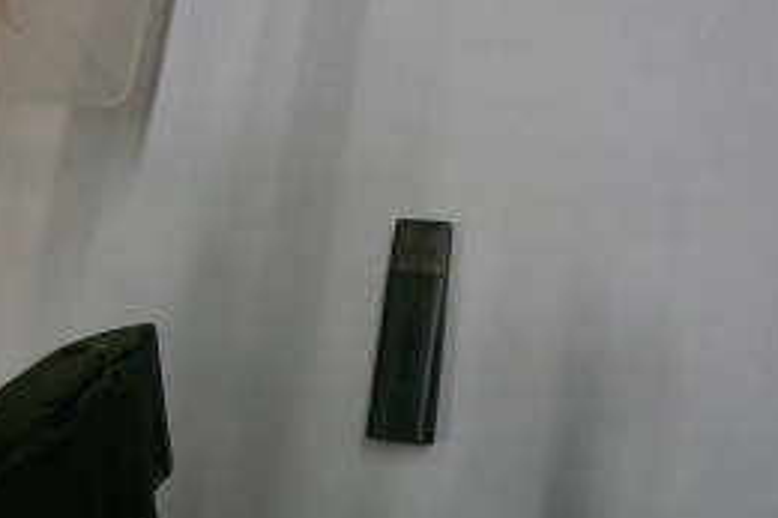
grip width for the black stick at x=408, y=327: 1.7 centimetres.
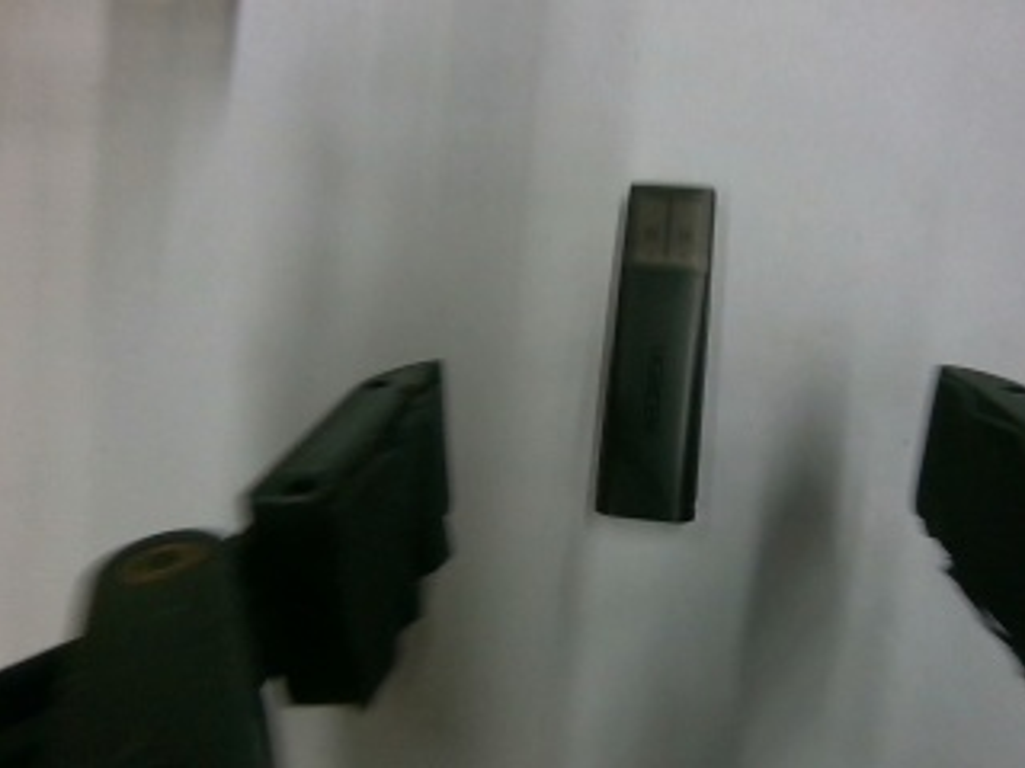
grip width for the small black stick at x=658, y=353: 1.7 centimetres.
